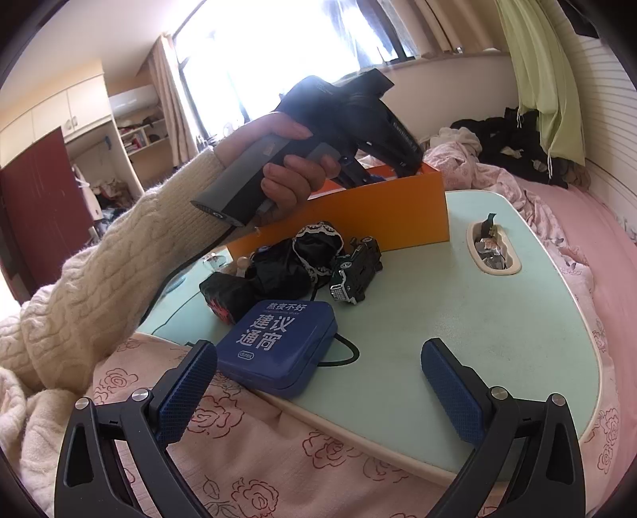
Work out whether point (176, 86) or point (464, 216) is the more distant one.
point (176, 86)
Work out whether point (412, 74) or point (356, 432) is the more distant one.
point (412, 74)
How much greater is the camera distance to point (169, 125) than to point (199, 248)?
59.0 in
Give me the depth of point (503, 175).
22.2 in
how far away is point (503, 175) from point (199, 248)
32.5 in
